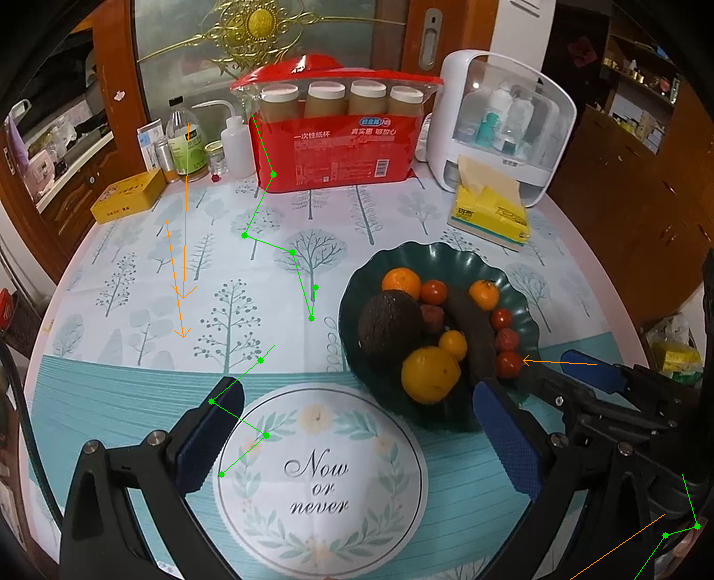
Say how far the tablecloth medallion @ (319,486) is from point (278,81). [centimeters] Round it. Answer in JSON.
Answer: {"value_cm": 49}
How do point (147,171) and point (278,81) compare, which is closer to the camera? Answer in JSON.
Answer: {"value": "point (278,81)"}
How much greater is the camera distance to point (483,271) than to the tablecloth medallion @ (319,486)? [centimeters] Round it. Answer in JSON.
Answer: {"value_cm": 13}
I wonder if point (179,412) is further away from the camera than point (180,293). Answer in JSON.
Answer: {"value": false}
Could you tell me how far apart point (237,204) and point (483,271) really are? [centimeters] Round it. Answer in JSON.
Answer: {"value_cm": 41}
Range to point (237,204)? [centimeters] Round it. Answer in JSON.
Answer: {"value_cm": 42}
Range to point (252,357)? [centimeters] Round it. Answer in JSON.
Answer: {"value_cm": 27}
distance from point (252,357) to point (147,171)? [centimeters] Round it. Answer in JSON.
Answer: {"value_cm": 53}
